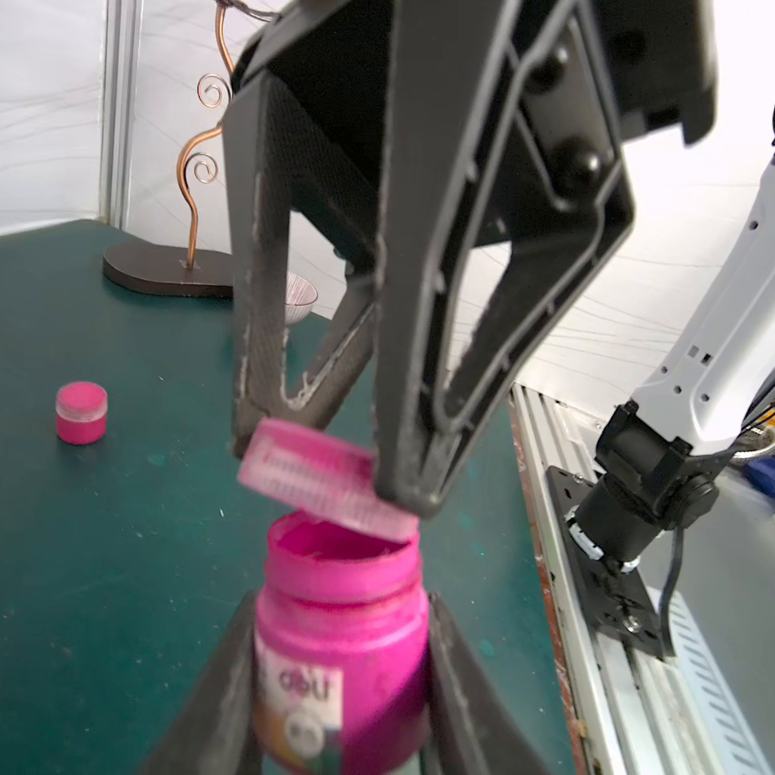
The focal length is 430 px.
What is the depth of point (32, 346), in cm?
40.8
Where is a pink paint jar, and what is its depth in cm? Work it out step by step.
Pixel: (81, 405)
Edges: (81, 382), (81, 444)
Span in the image = 444 - 382 = 62 px
Actual span: about 4.5 cm
Distance = focal length * actual span / span in the image = 430 * 4.5 / 62 = 31.2 cm
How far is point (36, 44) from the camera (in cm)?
52.7
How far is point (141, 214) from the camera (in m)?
0.737
